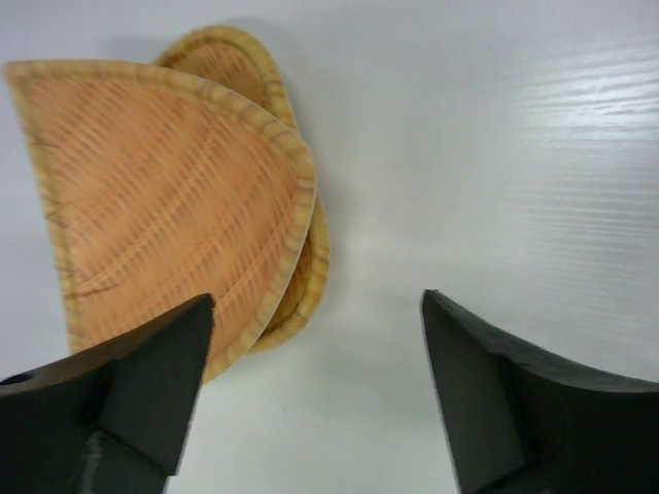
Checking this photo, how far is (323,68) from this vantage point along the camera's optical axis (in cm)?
24.5

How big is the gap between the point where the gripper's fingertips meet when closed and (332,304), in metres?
0.111

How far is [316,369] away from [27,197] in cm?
35.4

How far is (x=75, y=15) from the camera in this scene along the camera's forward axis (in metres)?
0.344

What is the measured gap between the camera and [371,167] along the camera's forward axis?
238mm

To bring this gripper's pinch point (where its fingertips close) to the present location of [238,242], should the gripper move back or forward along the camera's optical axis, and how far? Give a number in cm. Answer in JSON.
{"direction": "forward", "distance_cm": 8.5}

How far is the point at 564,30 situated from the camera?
0.189 m

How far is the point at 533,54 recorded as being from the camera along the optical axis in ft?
0.641

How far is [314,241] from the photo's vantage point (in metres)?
0.206

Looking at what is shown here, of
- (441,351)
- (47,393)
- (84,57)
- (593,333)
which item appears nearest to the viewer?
(47,393)

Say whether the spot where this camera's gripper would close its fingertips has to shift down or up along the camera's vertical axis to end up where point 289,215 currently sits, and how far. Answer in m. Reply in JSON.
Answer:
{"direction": "up", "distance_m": 0.035}

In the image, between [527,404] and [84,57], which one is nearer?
[527,404]

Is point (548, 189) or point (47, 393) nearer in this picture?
point (47, 393)

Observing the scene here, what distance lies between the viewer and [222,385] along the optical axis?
1.014ft

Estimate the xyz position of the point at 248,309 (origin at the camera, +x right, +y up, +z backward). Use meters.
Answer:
(-0.045, -0.032, -0.221)

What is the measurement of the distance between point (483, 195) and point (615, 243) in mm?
64

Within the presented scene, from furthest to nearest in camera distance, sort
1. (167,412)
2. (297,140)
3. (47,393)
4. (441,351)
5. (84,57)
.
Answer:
1. (84,57)
2. (297,140)
3. (441,351)
4. (167,412)
5. (47,393)

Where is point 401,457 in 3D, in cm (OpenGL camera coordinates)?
(4.3, -12.7, -24.8)

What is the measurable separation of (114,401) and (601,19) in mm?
237

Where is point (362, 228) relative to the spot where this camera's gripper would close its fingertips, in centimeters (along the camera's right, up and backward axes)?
(2.4, 3.2, -9.5)

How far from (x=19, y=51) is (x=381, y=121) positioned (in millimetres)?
380

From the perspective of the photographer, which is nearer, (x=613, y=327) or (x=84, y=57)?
(x=613, y=327)

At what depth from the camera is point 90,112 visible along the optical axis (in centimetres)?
25.6

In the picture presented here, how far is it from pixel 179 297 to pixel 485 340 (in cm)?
21.9

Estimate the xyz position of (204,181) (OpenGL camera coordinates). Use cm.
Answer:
(-7.7, 4.1, -24.6)

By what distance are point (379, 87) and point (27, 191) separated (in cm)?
37.8

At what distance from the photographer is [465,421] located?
10.7 centimetres
